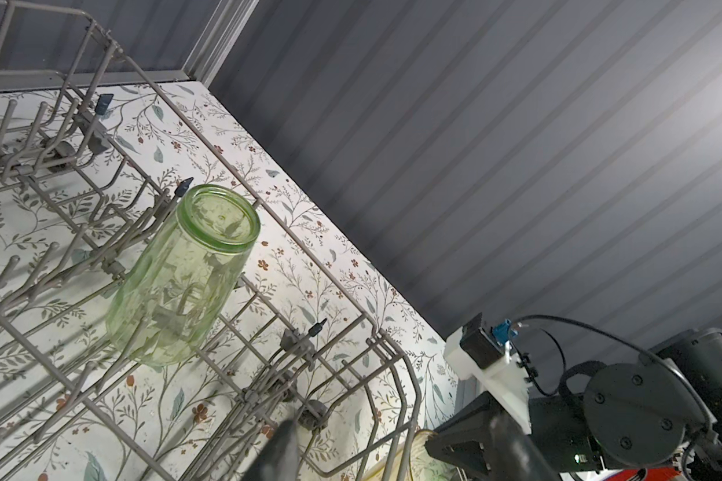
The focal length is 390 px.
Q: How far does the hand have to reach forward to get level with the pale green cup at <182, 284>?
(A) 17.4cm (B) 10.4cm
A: (A)
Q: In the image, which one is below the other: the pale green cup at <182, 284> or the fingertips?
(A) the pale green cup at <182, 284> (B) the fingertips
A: (B)
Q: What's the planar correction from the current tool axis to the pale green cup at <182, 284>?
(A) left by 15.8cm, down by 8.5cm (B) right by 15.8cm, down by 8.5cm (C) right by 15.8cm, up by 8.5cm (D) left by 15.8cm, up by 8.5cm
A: (A)
